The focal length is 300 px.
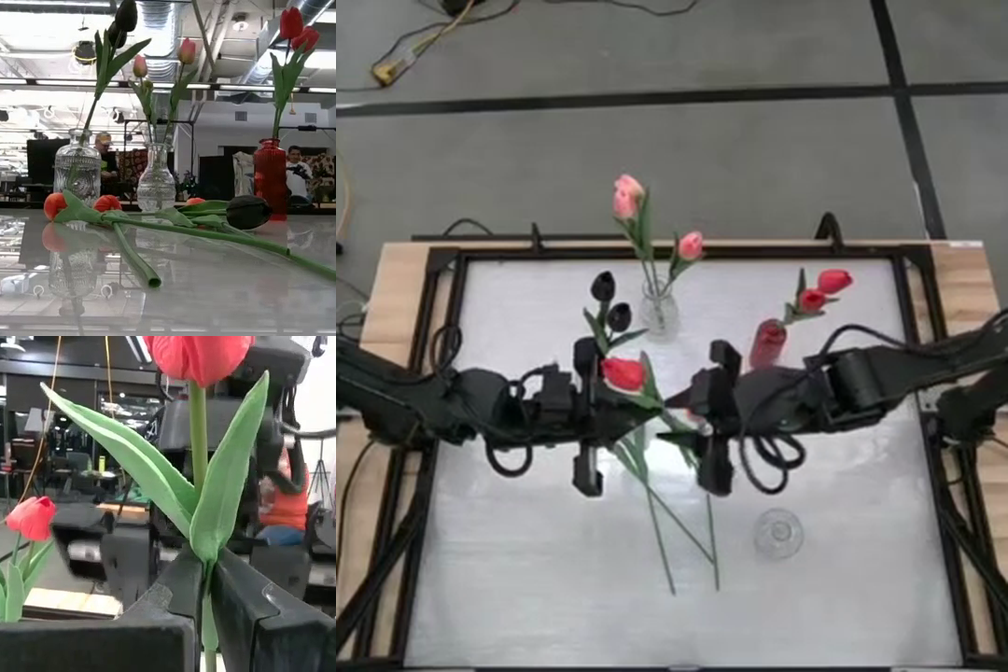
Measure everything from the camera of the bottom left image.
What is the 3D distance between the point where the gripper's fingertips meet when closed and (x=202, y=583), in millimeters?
28

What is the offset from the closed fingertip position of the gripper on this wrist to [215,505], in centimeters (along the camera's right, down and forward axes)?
(0.1, -2.0, -1.4)

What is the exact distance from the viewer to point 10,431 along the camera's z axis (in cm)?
482.3

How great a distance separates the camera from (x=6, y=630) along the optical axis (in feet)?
0.118

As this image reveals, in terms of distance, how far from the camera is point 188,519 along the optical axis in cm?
9.7

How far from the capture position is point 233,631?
7.3cm

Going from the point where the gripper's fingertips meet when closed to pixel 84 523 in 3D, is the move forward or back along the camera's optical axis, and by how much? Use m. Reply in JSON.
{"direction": "forward", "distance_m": 0.069}

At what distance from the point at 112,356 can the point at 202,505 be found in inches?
199.12

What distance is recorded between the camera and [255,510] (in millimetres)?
177

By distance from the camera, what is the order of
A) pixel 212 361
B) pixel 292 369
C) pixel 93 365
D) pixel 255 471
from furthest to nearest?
pixel 93 365 → pixel 292 369 → pixel 255 471 → pixel 212 361

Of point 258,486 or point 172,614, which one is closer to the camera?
point 172,614

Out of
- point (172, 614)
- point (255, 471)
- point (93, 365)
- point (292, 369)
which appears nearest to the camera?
point (172, 614)

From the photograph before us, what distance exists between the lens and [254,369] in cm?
18.7

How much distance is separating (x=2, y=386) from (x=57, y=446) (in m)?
1.382

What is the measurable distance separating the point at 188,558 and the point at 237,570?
1.6cm

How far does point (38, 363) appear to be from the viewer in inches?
183.16

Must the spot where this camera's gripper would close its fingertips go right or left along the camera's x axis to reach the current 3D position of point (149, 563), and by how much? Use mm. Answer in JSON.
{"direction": "left", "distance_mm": 23}

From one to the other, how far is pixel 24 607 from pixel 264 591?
75.5 cm

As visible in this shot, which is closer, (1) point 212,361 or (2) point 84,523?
(1) point 212,361

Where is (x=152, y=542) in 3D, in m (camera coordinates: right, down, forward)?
(-0.008, 0.021, 0.167)

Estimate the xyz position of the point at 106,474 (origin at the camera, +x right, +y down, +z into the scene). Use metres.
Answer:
(-0.904, -0.435, 4.531)

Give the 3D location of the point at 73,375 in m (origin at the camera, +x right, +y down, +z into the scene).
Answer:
(-1.431, -1.941, 4.618)

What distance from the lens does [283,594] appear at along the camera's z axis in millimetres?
67

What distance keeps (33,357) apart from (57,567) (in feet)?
11.242

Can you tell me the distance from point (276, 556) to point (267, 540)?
0.013m

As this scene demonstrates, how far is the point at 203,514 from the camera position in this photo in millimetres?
95

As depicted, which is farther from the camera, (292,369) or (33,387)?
(33,387)
